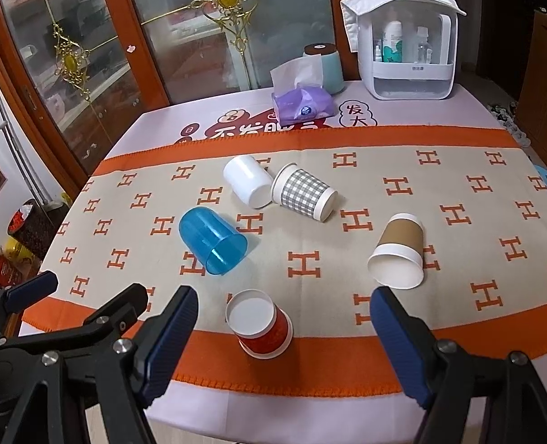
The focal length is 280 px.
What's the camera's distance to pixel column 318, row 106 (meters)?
0.582 m
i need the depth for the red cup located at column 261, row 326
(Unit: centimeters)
26.1 cm
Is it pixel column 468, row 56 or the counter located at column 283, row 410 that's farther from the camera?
pixel column 468, row 56
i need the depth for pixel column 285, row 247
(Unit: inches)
15.9 in
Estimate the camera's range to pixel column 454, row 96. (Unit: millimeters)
607 mm
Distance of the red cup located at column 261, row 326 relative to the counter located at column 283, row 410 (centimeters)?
11.4 cm
